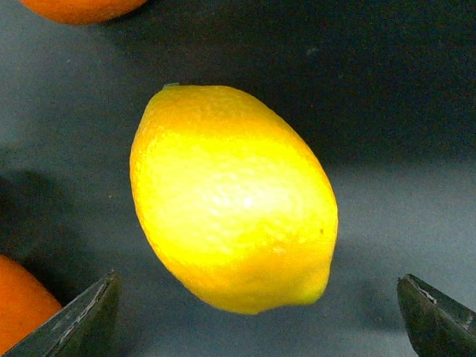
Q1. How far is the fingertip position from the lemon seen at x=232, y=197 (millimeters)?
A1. It measures 28 mm.

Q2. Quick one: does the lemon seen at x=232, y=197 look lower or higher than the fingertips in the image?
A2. In the image, the lemon seen at x=232, y=197 appears higher than the fingertips.

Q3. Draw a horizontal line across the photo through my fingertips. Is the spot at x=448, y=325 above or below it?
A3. In the photo, the spot at x=448, y=325 is below the fingertips.

